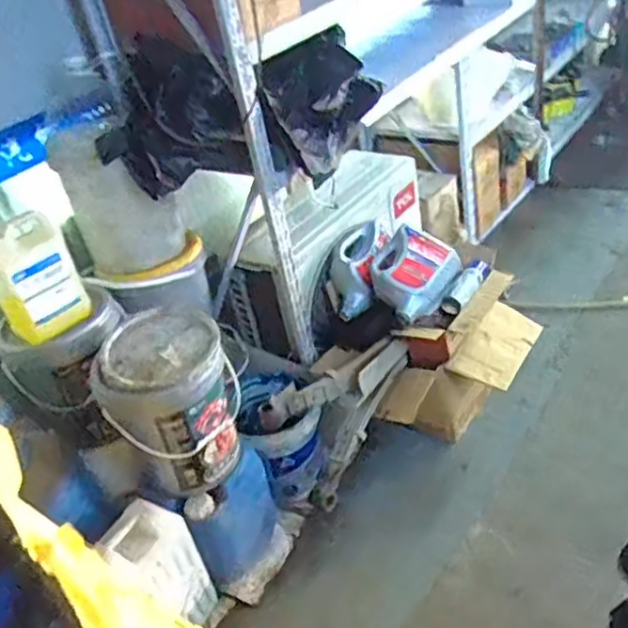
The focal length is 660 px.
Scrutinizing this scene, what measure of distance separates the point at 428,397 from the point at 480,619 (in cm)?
63.2

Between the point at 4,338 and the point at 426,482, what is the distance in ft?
4.171

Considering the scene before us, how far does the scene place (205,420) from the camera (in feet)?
5.128

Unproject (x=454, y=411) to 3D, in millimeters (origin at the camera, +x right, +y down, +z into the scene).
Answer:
(442, 306, 2083)

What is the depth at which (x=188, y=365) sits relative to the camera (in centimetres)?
148.1

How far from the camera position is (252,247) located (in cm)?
205.3

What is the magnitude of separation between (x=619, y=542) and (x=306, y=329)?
103.4cm

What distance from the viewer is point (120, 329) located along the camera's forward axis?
1.635 meters

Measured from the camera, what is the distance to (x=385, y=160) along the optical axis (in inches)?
99.72

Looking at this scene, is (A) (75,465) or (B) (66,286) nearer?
(B) (66,286)

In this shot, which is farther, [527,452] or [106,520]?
[527,452]

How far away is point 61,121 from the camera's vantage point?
71.72 inches

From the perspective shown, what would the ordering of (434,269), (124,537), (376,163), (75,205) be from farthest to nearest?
(376,163) > (434,269) > (75,205) > (124,537)

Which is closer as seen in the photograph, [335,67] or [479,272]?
[335,67]

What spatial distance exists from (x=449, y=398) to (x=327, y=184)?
0.765m

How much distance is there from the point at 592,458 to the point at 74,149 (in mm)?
1640

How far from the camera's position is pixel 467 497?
2.025 m

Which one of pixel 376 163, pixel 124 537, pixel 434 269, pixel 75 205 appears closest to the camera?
pixel 124 537

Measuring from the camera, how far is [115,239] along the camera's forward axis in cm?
182.2

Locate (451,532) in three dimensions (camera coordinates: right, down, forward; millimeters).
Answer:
(412, 654, 1982)

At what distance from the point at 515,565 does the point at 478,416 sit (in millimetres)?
523

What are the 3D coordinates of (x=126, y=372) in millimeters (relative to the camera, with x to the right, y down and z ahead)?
(-422, 132, 1489)

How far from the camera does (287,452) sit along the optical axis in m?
1.899
